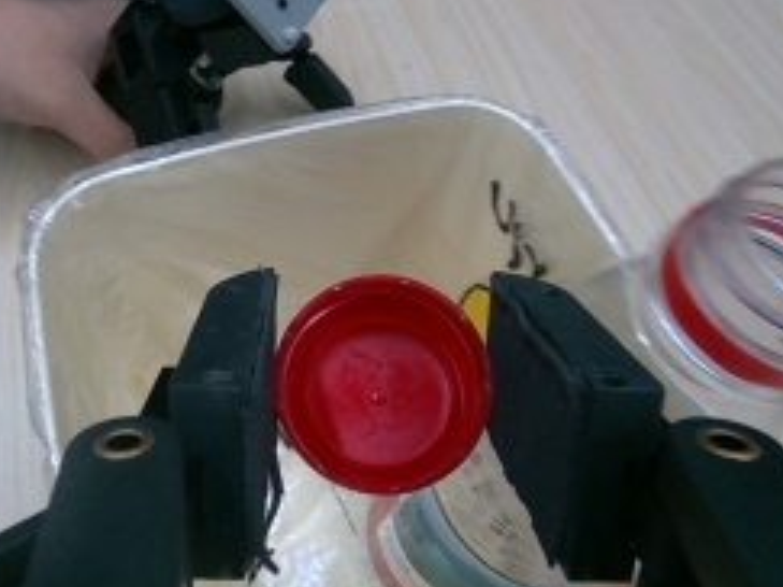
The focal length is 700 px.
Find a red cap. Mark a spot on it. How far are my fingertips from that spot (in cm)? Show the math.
Where the fingertips would meet: at (376, 321), depth ≈ 11.2 cm
Red cap: at (381, 359), depth ≈ 9.5 cm
Forward = object depth - fingertip depth = 9.5 - 11.2 = -1.7 cm
Right of the fingertips ≈ -0.1 cm
Down from the fingertips ≈ 0.4 cm
Distance = sqrt(forward^2 + right^2 + down^2) = sqrt((-1.7)^2 + (-0.1)^2 + 0.4^2) = 1.7 cm
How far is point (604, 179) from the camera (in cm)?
40.1
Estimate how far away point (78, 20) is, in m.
0.317
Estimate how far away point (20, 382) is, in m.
0.317
